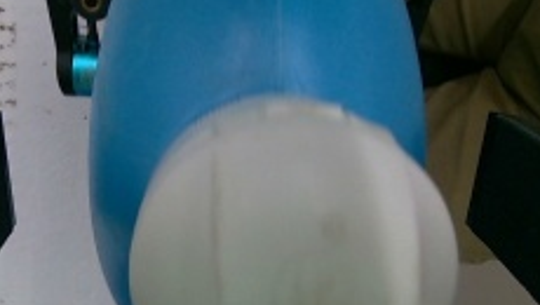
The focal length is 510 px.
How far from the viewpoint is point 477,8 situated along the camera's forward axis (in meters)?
0.46

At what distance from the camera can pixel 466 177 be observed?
1.500 ft

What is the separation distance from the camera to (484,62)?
1.712 ft

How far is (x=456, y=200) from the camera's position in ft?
1.49

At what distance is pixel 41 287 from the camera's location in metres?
0.29

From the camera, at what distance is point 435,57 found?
0.53m

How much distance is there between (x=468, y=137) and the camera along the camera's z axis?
0.47 m

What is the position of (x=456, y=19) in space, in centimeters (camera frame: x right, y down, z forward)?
(16.4, -11.9, 47.6)

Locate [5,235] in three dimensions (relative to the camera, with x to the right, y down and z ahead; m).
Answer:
(-0.053, 0.017, 0.098)

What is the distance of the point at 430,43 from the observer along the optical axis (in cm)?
50.9

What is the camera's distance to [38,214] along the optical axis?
28.8 centimetres

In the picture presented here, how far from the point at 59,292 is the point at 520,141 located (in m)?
0.28

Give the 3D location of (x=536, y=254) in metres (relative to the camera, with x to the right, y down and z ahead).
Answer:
(0.044, 0.017, 0.094)

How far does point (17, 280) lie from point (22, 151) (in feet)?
0.26

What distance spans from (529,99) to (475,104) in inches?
1.62

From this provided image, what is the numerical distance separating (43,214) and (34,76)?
0.269 ft
